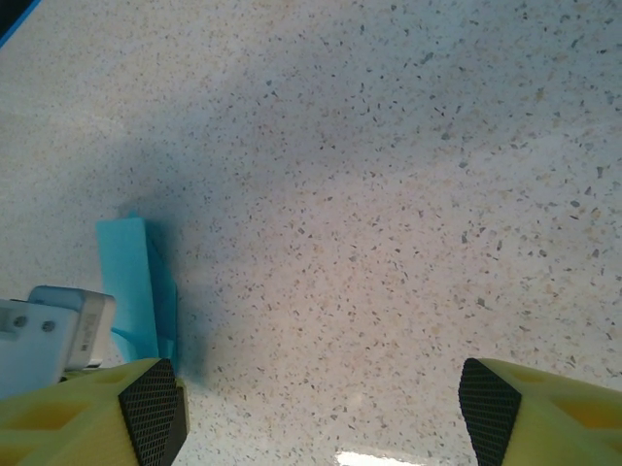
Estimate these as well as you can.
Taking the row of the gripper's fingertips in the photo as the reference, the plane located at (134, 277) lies above it.
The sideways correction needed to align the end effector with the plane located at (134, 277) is 14.8 cm to the left.
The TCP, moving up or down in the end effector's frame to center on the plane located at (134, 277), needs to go 9.5 cm down.
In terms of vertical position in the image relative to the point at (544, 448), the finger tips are further up.
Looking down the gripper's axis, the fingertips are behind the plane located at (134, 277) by 19.5 cm.
